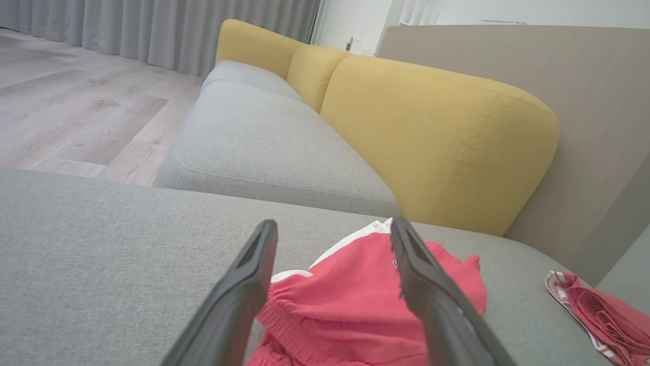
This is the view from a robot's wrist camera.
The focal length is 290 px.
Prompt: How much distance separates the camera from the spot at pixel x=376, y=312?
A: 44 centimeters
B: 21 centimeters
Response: B

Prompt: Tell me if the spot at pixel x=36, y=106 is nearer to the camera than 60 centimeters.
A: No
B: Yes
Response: A

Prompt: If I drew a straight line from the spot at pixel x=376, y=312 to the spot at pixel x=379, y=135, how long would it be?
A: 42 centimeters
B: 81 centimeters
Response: B

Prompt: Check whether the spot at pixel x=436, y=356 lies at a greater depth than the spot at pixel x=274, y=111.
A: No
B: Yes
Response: A

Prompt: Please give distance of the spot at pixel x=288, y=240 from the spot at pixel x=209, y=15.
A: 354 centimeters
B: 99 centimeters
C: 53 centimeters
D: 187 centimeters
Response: A

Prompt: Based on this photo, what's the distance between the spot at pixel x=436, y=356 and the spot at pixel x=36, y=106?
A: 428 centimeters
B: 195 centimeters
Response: B

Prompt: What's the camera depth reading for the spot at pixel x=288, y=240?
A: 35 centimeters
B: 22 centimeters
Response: A

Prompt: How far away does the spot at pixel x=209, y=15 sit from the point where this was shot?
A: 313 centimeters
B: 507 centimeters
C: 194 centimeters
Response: A

